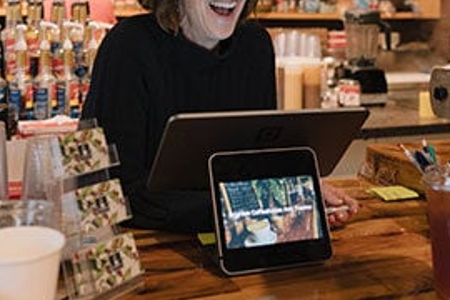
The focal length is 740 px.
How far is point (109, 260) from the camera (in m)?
1.08
